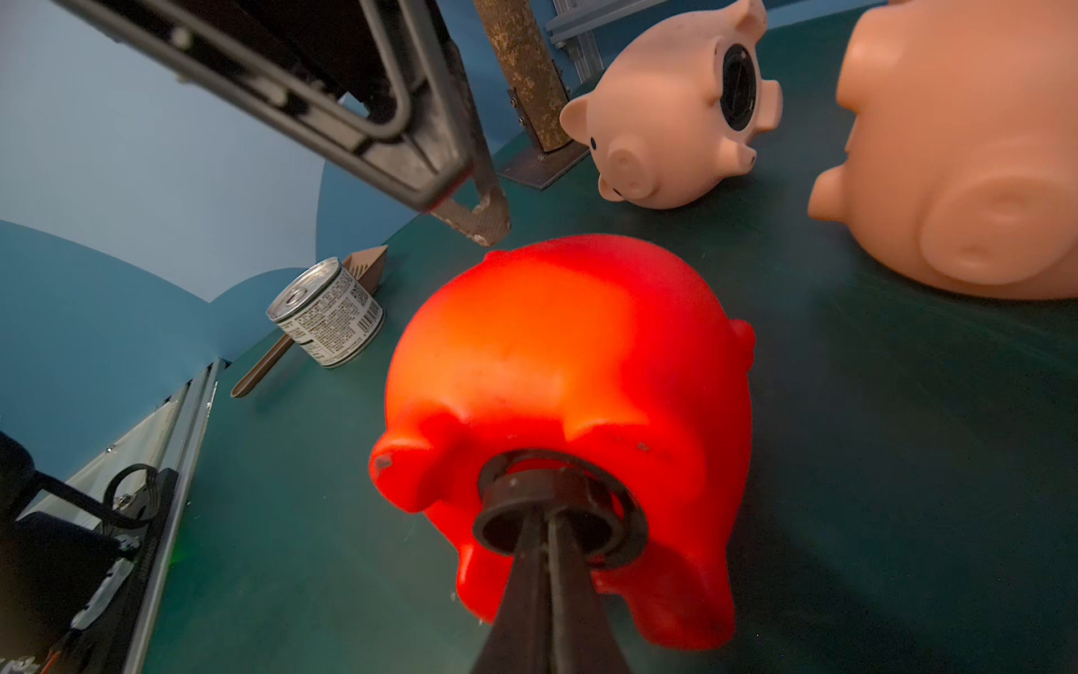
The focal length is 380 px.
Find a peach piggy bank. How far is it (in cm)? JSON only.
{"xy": [675, 110], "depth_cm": 22.1}
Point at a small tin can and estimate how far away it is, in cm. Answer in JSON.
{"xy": [323, 310], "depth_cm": 32.7}
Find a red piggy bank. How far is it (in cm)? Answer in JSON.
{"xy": [578, 349], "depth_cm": 8.2}
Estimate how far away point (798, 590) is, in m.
0.114
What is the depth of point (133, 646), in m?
0.219
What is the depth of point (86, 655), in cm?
22.0
